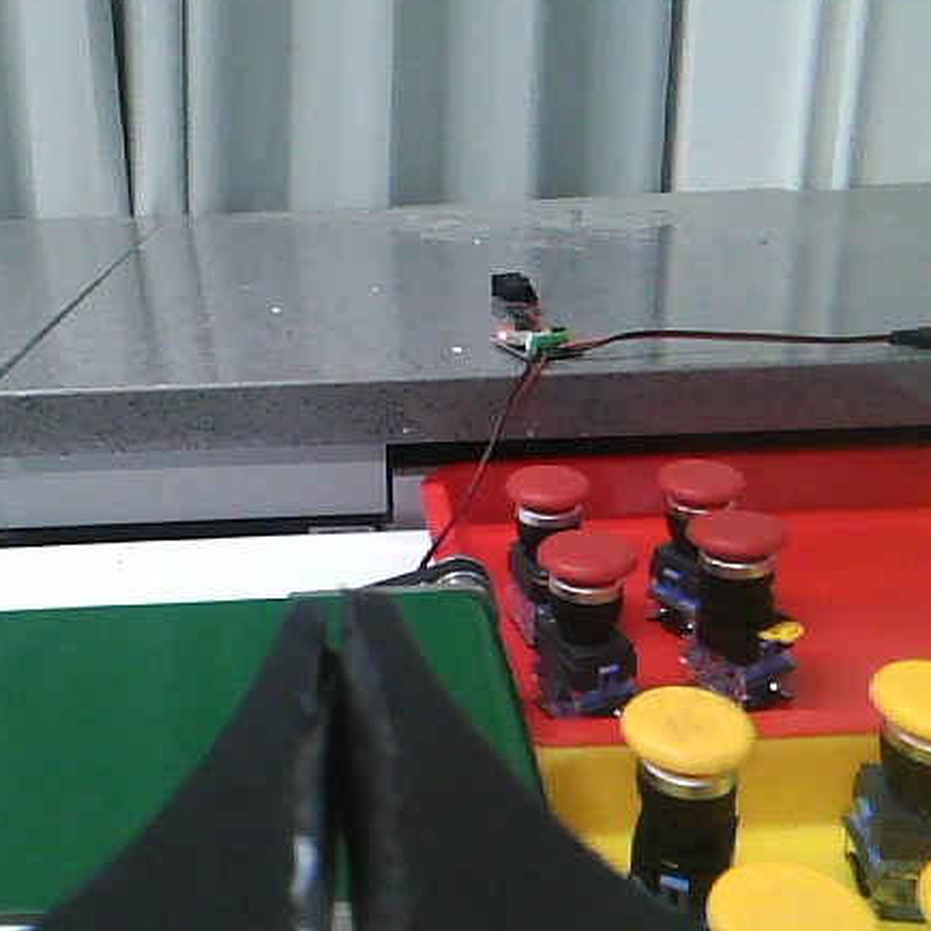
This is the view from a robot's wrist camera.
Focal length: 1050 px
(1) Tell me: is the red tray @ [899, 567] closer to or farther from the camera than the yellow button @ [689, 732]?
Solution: Farther.
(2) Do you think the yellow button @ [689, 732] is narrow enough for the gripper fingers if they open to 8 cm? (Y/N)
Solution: Y.
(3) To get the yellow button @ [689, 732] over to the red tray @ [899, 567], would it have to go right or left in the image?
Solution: Right.
